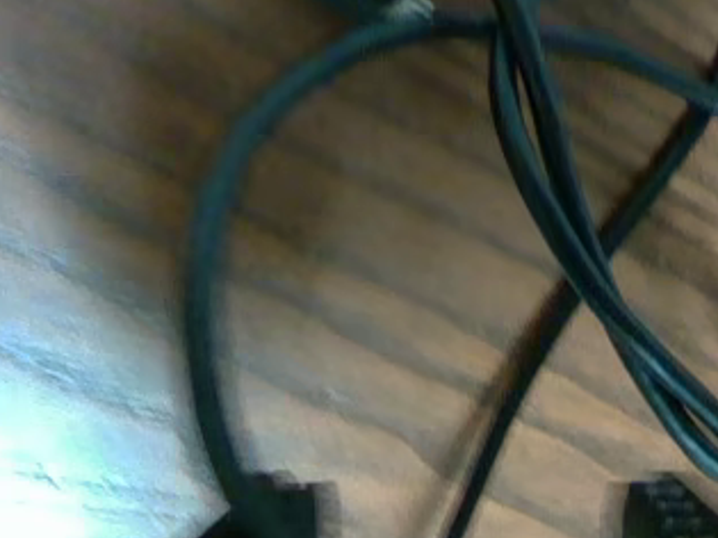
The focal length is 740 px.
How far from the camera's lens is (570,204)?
4.75 inches

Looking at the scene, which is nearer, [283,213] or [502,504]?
[283,213]

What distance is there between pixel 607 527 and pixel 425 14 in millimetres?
122

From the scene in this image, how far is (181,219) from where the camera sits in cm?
12.5

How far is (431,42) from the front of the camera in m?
0.13

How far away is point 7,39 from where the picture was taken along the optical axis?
0.11m

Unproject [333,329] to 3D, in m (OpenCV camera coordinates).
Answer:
(-0.004, 0.011, 0.136)

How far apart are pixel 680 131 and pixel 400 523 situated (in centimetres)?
9.9

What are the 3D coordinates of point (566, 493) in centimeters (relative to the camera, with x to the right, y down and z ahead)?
(4.6, 5.0, 16.1)

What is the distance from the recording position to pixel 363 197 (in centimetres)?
13.2

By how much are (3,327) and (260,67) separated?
0.184 feet

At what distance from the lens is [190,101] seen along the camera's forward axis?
120 mm

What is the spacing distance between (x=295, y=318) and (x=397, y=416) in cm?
2.9

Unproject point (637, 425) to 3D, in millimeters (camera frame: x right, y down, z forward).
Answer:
(63, 36, 162)

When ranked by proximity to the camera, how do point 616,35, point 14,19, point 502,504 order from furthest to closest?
point 502,504, point 616,35, point 14,19

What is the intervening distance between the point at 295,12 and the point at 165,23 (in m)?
0.02

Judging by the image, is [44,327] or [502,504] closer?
[44,327]

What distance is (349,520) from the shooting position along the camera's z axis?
0.484 feet

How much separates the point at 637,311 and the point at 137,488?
10.4cm

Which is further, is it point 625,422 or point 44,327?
point 625,422

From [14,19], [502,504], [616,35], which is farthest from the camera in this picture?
[502,504]

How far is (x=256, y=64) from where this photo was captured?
0.12m

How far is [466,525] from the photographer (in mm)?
154
